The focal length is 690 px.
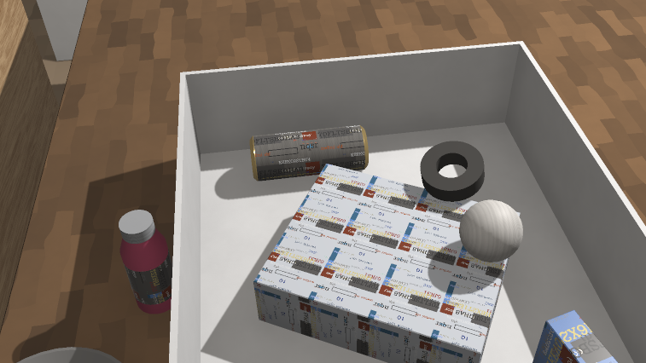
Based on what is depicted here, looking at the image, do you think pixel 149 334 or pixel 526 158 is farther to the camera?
pixel 526 158

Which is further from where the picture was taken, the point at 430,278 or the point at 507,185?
the point at 507,185

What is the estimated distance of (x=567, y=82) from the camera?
946mm

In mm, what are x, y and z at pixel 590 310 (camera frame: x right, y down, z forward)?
(259, 125, 662)

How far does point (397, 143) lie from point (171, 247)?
0.30 metres

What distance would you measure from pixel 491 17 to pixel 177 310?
75.8 cm

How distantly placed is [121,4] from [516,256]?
0.78m

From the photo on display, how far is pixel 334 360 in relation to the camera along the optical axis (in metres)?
0.63

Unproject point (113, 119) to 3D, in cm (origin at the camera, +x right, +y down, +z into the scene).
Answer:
(-27.5, -8.2, 91.0)

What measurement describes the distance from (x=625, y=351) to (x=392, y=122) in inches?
14.82

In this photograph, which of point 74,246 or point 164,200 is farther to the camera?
point 164,200

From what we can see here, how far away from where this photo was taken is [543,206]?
0.77 meters

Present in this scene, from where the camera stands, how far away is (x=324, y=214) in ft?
2.25

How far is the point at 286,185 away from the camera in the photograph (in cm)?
80.4

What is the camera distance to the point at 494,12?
109.3cm

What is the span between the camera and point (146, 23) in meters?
1.09

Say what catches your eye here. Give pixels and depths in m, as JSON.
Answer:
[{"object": "can", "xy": [308, 152], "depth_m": 0.778}, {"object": "bottle", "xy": [146, 262], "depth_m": 0.627}, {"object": "box", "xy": [382, 276], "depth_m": 0.624}]

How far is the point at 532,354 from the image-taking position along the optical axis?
0.63 metres
